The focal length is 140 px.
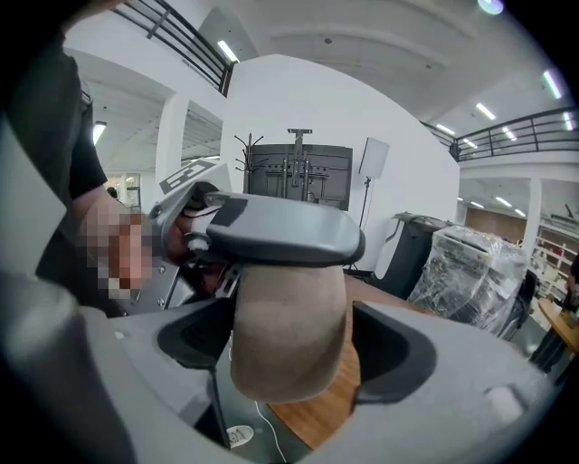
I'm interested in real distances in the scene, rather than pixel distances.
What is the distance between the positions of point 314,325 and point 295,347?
0.01 m

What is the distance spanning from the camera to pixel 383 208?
1.43 m

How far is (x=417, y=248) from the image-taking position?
92.5 cm

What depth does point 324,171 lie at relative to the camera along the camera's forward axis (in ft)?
4.18

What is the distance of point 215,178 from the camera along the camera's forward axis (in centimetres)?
10.5

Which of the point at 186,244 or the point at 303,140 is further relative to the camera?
the point at 303,140

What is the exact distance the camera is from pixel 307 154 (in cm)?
125.7

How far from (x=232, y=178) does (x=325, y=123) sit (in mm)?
1337

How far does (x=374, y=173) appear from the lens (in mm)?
1203

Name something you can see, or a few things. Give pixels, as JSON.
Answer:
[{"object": "counter", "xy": [317, 417]}]

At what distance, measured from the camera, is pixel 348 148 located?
123.4 centimetres

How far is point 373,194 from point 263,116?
1.66m

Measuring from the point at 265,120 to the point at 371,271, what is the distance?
7.855 feet

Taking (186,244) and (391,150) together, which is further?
(391,150)

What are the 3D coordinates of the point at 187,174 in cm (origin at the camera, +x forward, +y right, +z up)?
(10.1, -9.3, 5.3)

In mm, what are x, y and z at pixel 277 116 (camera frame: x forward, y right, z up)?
(1382, -169, 1448)

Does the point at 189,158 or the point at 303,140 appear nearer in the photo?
the point at 303,140

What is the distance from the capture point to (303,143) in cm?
139.1
